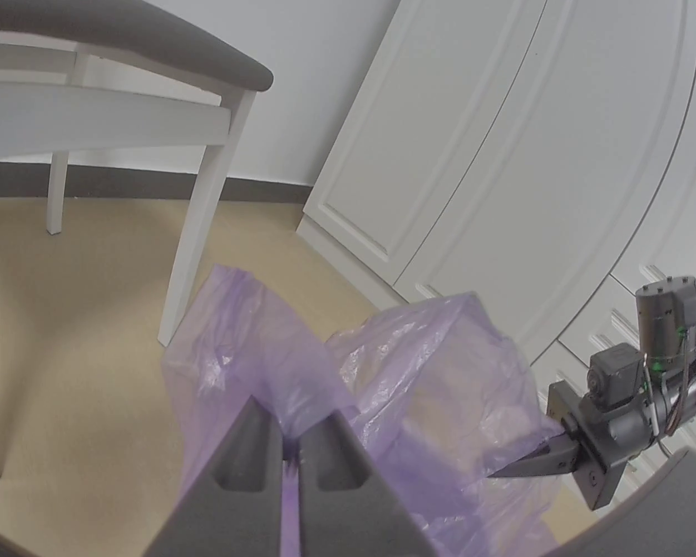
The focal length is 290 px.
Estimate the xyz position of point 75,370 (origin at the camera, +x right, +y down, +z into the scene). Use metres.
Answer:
(-0.371, 0.152, 0.293)

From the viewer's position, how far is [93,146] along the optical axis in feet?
0.398

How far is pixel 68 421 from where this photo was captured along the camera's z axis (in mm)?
246

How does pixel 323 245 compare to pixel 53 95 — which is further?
pixel 323 245

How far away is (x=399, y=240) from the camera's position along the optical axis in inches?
31.08

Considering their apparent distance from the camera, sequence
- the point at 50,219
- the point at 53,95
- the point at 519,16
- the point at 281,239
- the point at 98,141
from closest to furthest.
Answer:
the point at 53,95
the point at 98,141
the point at 50,219
the point at 519,16
the point at 281,239

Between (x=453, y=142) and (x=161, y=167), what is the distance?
791 mm

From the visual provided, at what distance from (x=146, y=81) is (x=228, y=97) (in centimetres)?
50.0

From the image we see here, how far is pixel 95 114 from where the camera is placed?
0.110 meters

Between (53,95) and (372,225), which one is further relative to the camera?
(372,225)

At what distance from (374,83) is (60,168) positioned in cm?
82.6

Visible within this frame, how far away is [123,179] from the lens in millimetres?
584

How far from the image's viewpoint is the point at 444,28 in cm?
59.1

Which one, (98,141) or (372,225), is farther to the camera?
(372,225)

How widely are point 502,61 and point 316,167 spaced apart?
2.668 ft

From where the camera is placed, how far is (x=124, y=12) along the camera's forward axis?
0.073m

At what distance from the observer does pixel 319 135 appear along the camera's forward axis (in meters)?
1.056

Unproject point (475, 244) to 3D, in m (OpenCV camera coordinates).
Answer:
(0.311, -0.075, 0.688)

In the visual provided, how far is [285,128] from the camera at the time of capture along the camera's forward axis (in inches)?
35.77

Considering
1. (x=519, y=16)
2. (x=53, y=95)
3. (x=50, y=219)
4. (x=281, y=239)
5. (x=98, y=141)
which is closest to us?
(x=53, y=95)

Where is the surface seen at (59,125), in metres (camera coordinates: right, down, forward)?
(-0.153, -0.078, 0.091)

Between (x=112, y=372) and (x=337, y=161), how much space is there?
2.591ft

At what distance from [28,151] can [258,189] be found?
0.976 metres
